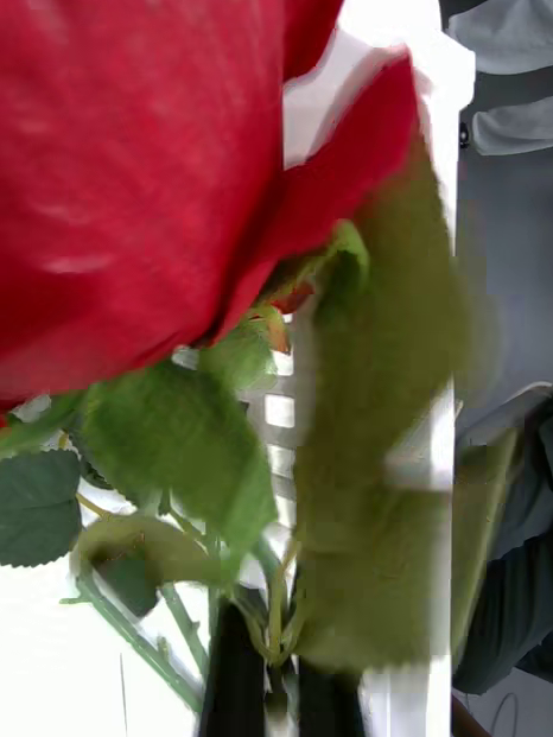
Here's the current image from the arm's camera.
Measured from the camera, the spot at pixel (436, 75) is 6 inches away.
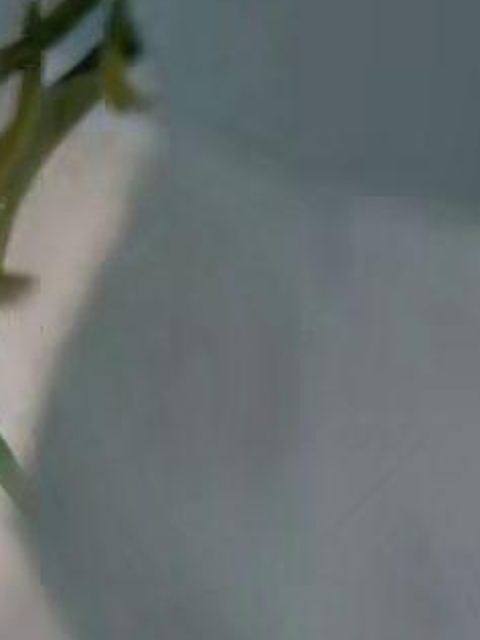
Measured from the camera, the blurred blue petals located at (389, 286) is 6 inches away.
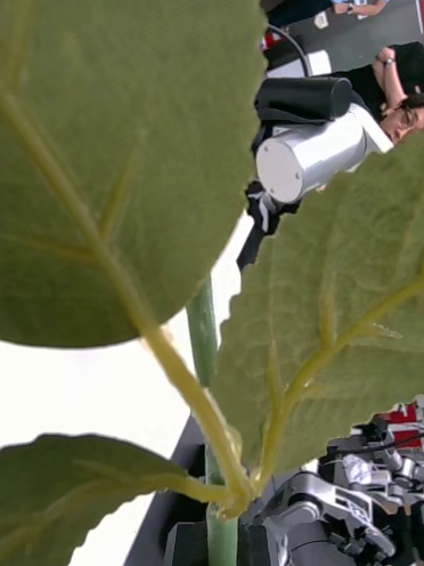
Measured from the camera, the spot at pixel (287, 493) is 69 inches away.
